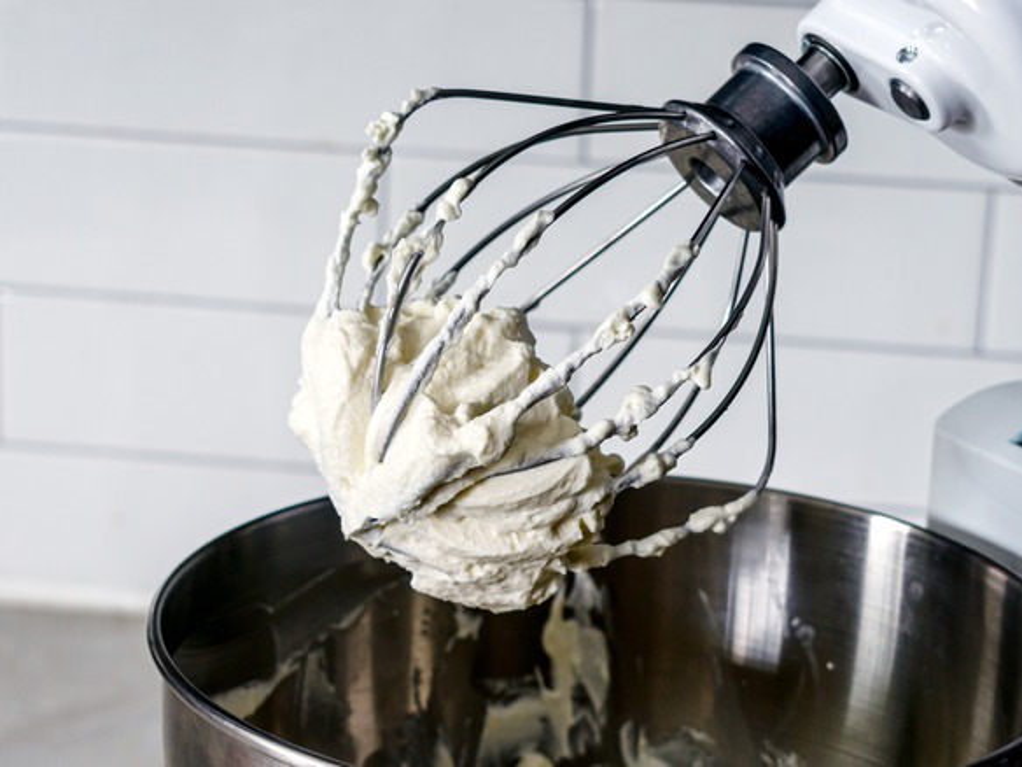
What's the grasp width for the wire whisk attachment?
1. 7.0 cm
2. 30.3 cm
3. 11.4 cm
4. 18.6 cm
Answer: 3.
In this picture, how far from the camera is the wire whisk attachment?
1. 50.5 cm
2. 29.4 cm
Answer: 1.
